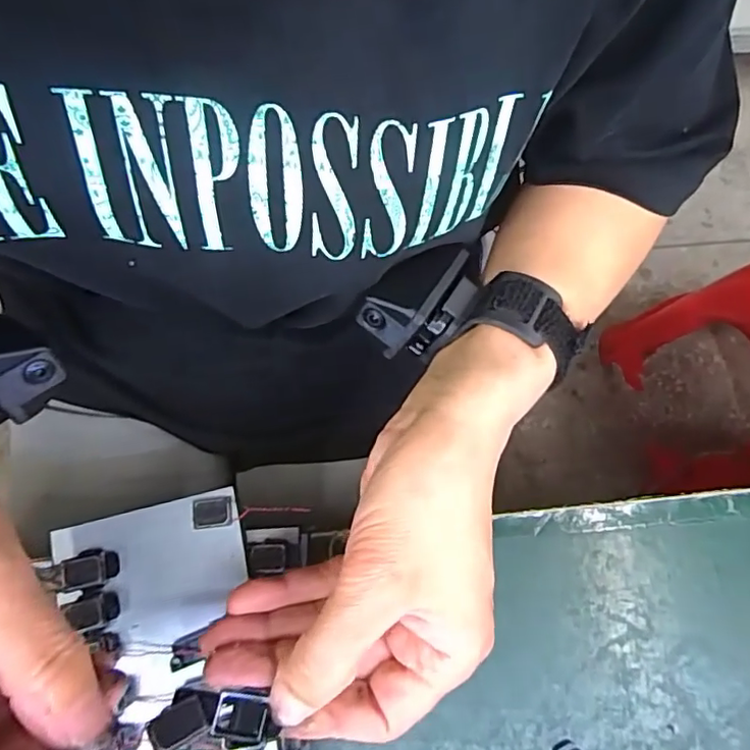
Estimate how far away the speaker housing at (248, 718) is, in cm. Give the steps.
Edge pixels: (210, 727), (278, 727)
Real size ~ 2.3 cm
Apparent size = 278 - 210 = 68 px
Focal length ~ 580 px
Distance = focal length * real size / apparent size = 580 * 2.3 / 68 = 19.6 cm
